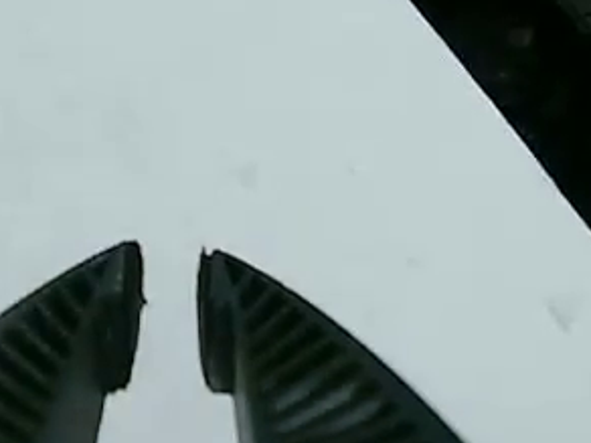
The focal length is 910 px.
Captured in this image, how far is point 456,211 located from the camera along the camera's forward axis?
0.360m

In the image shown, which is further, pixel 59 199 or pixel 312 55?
pixel 312 55

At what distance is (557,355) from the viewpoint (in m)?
0.358

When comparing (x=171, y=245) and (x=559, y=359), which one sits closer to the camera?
(x=171, y=245)

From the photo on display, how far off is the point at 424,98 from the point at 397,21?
0.040 meters

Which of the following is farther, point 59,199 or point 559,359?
point 559,359

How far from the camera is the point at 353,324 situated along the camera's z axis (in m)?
0.292

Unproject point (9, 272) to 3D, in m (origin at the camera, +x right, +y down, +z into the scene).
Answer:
(-0.069, 0.013, 0.218)

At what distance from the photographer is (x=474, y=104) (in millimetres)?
408

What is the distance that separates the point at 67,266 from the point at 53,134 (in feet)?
0.128

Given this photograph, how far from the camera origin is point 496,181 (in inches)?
15.32

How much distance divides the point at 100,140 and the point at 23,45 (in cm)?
3.5

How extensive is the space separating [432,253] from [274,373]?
0.235 m

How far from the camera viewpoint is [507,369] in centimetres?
33.4

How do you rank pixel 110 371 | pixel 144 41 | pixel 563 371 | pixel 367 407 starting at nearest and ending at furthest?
pixel 367 407, pixel 110 371, pixel 144 41, pixel 563 371

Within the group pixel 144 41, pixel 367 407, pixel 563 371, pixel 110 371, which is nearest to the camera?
pixel 367 407

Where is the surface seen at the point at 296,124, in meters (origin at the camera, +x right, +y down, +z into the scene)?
(0.000, -0.034, 0.320)

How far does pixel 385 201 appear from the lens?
333 mm

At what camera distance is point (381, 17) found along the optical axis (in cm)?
39.1

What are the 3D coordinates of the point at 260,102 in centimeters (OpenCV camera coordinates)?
(-1.2, -4.1, 31.1)

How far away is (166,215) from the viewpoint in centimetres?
26.0

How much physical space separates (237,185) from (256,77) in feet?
0.163

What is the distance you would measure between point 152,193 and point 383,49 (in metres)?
0.157
